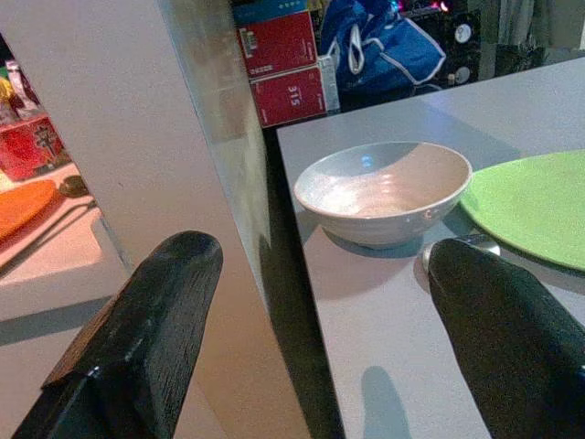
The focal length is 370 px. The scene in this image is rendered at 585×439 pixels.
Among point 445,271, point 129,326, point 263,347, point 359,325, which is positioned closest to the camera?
point 129,326

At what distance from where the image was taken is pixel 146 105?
0.23 meters

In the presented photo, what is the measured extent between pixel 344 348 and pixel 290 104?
25.54 inches

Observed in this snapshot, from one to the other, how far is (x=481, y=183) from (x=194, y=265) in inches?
15.30

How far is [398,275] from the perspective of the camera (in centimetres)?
32.1

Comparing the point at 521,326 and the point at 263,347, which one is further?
the point at 263,347

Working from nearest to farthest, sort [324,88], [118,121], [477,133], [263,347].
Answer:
1. [118,121]
2. [263,347]
3. [477,133]
4. [324,88]

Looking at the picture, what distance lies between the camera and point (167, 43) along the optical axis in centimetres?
21.0

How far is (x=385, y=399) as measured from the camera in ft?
0.75

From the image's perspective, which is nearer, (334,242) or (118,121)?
(118,121)

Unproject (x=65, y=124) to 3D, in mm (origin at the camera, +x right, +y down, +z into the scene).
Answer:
(-140, -58, 228)

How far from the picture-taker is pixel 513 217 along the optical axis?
0.35 metres

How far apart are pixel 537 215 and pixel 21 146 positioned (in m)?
0.69

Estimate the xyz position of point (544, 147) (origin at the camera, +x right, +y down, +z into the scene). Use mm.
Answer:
(312, -92, 469)

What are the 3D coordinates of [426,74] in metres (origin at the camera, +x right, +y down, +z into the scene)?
(0.310, -0.346, 0.887)

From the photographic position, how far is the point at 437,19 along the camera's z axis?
40.64 inches

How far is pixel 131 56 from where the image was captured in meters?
0.21

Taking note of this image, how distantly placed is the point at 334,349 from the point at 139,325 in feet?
0.74

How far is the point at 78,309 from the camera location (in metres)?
0.32

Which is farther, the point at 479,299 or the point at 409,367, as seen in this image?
the point at 409,367

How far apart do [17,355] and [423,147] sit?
44.0 centimetres

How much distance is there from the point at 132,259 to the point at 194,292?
0.23 meters

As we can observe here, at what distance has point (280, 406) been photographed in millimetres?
405
